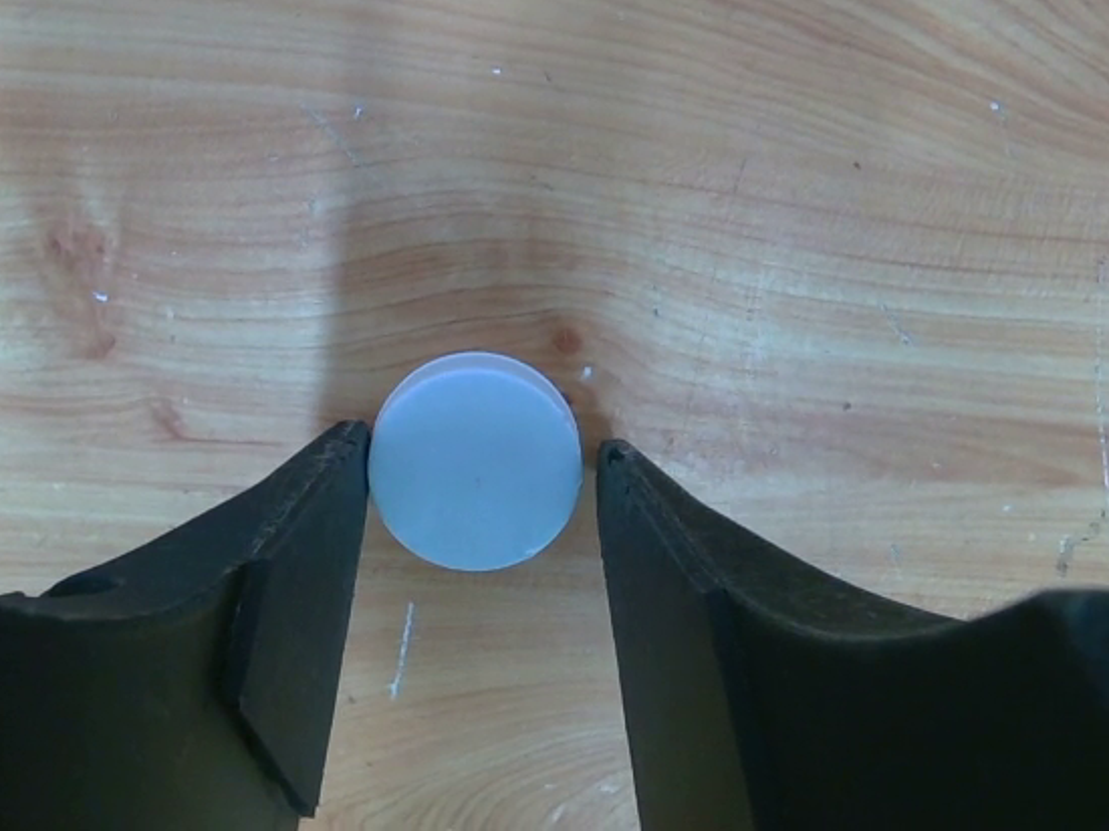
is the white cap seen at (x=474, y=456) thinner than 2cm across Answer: No
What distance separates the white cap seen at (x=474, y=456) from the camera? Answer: Estimated at 14.1cm.
